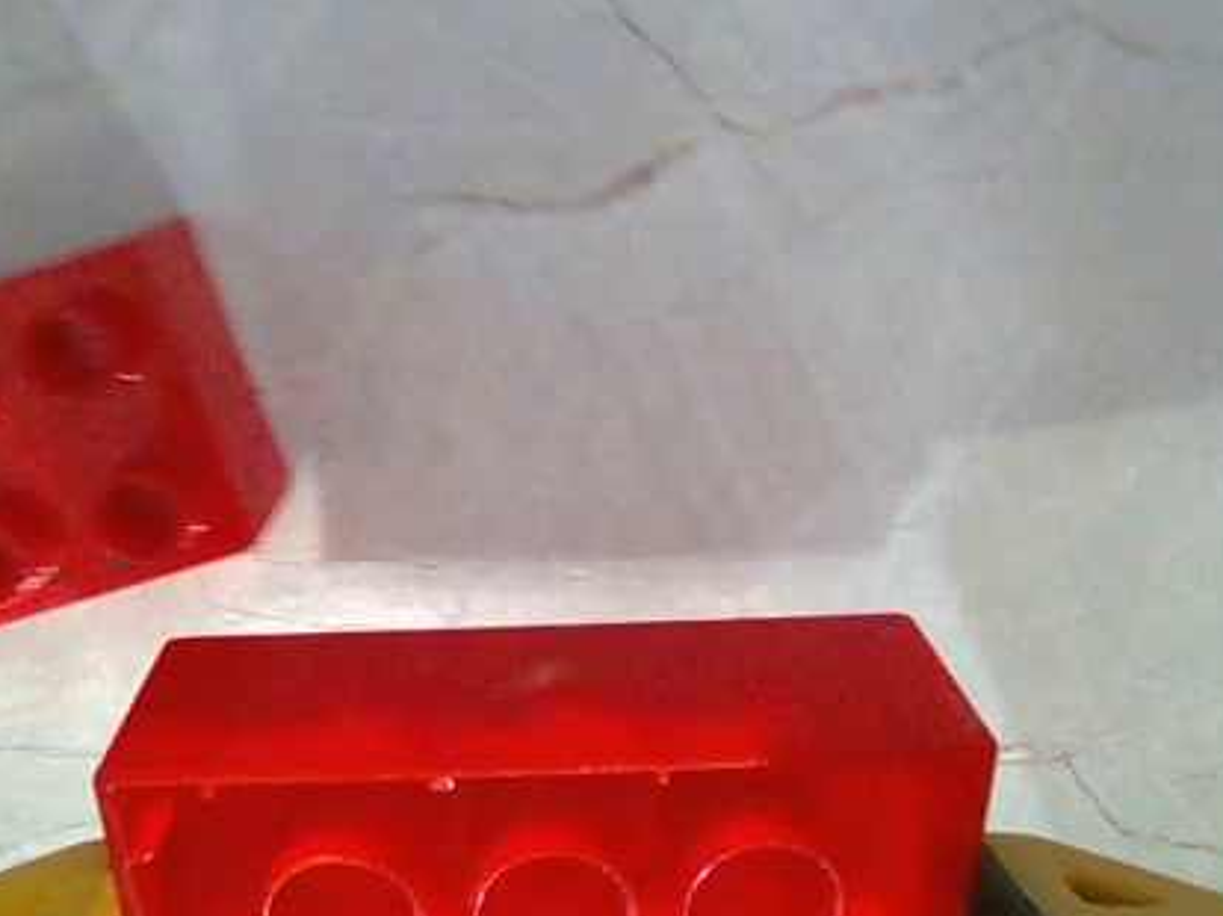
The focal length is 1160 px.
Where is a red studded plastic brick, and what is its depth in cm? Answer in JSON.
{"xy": [598, 849], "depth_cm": 8.5}
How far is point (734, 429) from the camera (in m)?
0.129
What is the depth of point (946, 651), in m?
0.139
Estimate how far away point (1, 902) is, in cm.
8.0
